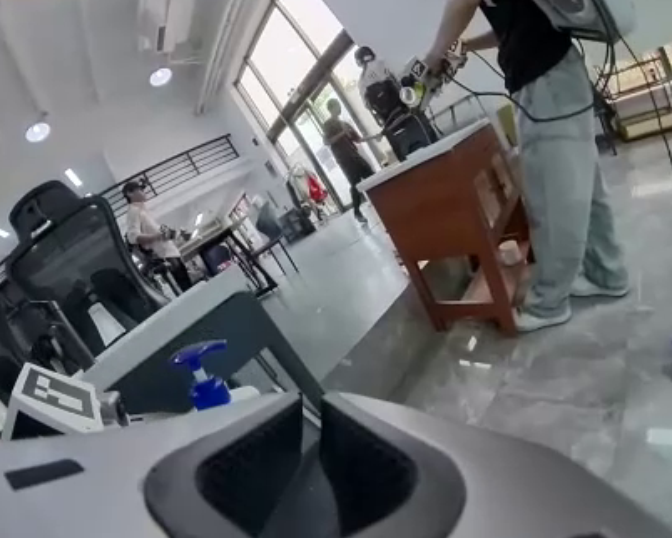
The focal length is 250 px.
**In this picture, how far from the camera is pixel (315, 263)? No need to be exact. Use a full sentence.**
Pixel (315, 263) sits 8 ft from the camera.

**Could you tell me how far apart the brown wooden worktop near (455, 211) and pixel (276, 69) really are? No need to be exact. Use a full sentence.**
The vector from the brown wooden worktop near (455, 211) to pixel (276, 69) has a length of 18 ft.

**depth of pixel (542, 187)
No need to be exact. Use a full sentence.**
In this image, the depth of pixel (542, 187) is roughly 2 ft.

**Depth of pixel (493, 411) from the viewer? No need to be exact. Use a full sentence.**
From the viewpoint of this photo, pixel (493, 411) is 2 ft away.

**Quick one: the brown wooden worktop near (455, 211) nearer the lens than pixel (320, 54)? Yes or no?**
Yes

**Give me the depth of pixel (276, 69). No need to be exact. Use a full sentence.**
Measured from the camera, pixel (276, 69) is 14 ft away.

